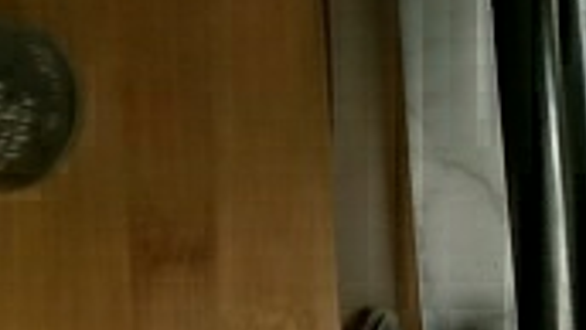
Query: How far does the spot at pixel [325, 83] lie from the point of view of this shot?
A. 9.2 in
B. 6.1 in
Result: A. 9.2 in
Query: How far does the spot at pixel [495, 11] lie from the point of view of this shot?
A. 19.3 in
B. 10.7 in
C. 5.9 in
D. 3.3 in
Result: B. 10.7 in
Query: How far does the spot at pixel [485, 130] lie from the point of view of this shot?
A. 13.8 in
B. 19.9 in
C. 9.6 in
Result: A. 13.8 in
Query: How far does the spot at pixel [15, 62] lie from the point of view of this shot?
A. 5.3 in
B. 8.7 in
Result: B. 8.7 in
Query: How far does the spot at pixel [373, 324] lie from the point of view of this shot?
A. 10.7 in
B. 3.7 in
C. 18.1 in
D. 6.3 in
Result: A. 10.7 in
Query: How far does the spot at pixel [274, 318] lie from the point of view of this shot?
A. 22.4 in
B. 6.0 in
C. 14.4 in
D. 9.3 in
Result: D. 9.3 in
